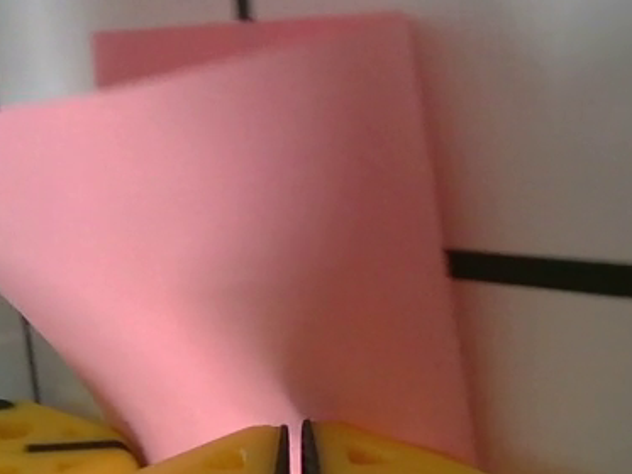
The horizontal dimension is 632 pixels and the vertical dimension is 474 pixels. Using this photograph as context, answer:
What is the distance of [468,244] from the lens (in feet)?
0.281

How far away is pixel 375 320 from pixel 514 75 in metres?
0.037

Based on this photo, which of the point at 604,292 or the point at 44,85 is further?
the point at 44,85

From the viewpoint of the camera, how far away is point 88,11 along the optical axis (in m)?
0.133

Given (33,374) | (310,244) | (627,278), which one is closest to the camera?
(627,278)

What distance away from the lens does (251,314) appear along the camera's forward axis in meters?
0.105

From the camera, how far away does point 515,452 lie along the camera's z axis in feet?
0.284

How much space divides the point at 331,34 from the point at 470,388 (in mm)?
51

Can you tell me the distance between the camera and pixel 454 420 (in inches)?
3.52

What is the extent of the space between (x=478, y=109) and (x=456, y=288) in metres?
0.023

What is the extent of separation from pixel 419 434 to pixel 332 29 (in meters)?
0.057

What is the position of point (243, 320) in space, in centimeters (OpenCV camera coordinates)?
(-1.2, 1.3, 10.8)

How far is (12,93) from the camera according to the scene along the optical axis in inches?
6.42

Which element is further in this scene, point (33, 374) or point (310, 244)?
point (33, 374)

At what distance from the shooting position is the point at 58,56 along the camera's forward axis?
0.473 ft

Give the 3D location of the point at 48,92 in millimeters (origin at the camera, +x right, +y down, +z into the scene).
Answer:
(-62, -33, 150)

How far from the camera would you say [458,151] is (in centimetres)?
8.4

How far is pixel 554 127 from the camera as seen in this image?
76mm

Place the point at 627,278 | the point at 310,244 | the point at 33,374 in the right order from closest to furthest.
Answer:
1. the point at 627,278
2. the point at 310,244
3. the point at 33,374

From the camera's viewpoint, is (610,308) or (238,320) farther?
(238,320)

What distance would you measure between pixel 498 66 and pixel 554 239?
0.021m

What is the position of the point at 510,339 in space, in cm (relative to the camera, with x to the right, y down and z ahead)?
(2.4, 1.3, 8.4)

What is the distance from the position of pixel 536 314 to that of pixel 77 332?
0.308ft
